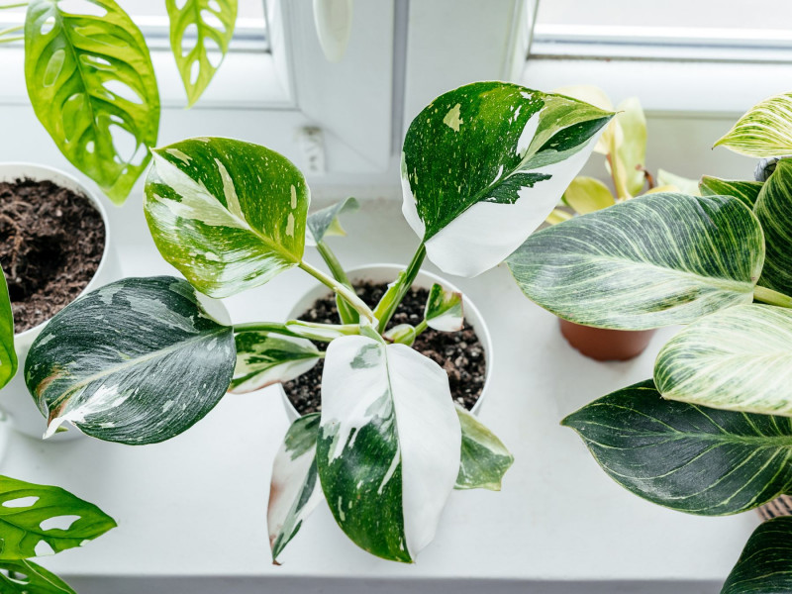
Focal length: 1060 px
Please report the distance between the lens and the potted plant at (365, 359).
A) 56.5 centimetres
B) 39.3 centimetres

A

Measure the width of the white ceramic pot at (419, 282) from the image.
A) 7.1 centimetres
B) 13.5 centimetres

B

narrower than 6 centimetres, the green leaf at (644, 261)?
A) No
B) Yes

A

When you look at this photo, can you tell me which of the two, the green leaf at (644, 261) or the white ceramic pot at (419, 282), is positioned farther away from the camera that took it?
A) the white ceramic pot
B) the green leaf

A

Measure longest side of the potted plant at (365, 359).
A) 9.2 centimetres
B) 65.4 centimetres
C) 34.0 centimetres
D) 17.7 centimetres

C

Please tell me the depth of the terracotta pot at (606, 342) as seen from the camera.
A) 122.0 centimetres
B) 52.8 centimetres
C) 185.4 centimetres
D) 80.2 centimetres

D

